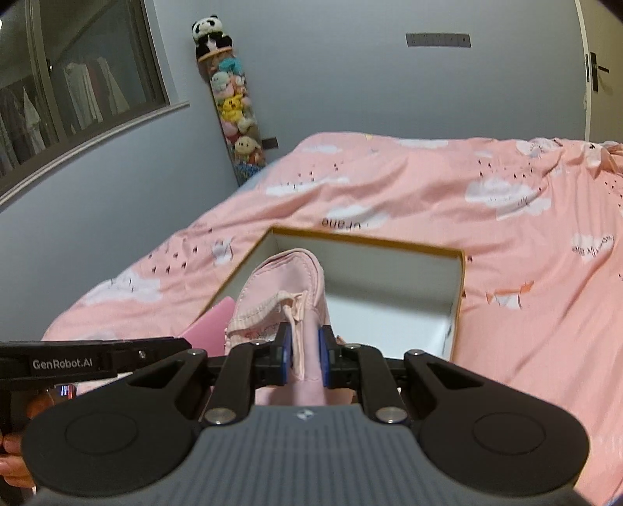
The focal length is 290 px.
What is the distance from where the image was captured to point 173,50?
1.43m

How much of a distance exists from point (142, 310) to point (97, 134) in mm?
1321

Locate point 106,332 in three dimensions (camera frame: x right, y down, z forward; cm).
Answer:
(-28.7, 10.0, 34.1)

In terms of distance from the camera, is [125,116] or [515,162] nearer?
[515,162]

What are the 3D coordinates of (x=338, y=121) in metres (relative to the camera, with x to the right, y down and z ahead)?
(0.232, -0.988, 1.875)

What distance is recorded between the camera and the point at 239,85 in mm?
1765

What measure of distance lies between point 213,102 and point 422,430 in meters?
2.33

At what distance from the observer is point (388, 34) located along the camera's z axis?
54.48 inches

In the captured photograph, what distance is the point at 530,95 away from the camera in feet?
3.98

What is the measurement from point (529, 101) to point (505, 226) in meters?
1.61

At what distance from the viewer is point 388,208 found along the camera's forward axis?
1.978 feet

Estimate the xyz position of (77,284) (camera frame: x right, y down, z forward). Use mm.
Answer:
(-1113, 108, 1103)

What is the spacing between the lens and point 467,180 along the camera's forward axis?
59.1cm

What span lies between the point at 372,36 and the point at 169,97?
1.39m

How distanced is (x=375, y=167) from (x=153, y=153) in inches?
54.69

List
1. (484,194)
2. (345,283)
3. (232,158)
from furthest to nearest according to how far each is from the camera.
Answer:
(232,158) → (484,194) → (345,283)

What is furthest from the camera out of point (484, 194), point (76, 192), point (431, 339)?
point (76, 192)

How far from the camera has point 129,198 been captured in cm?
136.3

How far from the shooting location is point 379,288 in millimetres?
449

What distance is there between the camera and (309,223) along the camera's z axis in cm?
62.9

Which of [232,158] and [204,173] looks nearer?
[204,173]

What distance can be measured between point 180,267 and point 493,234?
0.65 meters

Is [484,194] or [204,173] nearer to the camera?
[484,194]
